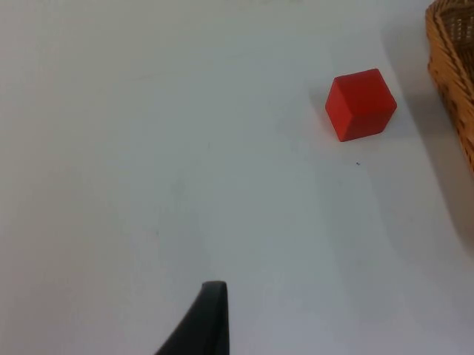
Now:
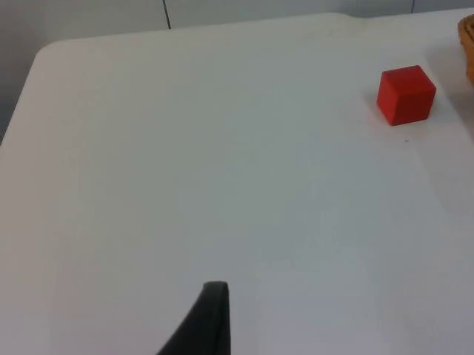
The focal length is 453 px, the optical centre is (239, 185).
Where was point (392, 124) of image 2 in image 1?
[342, 140]
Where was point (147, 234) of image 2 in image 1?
[44, 304]
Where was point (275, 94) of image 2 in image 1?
[205, 90]
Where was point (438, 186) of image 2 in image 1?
[391, 227]
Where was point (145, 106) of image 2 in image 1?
[36, 105]
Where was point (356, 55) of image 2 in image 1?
[303, 33]
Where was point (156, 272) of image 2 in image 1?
out of view
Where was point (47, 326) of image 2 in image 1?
out of view
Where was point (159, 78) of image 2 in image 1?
[54, 59]
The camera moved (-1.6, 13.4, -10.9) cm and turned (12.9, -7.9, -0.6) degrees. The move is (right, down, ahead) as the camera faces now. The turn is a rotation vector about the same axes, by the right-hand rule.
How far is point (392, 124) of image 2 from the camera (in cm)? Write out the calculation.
Same point in image 1: (342, 140)
Lens distortion: small
Corrected for the turn = (342, 140) rotated by (-12.9, 7.9, 0.6) degrees = (411, 244)
Parallax in y = 244 - 124 = 120 px
Pixels from centre = 244 - 185 = 59 px
Depth = (focal length · move down - pixels from centre · move ahead) / parallax = (453 · 13.4 - 59 · (-10.9)) / 120 = (6070.2 - (-643.1)) / 120 = 6713.3 / 120 = 55.9 cm
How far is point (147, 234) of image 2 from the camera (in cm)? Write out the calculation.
Same point in image 1: (44, 304)
Lens distortion: small
Corrected for the turn = (44, 304) rotated by (-12.9, 7.9, 0.6) degrees = (99, 411)
Parallax in y = 411 - 234 = 177 px
Pixels from centre = 411 - 185 = 226 px
Depth = (focal length · move down - pixels from centre · move ahead) / parallax = (453 · 13.4 - 226 · (-10.9)) / 177 = (6070.2 - (-2463.4)) / 177 = 8533.6 / 177 = 48.2 cm
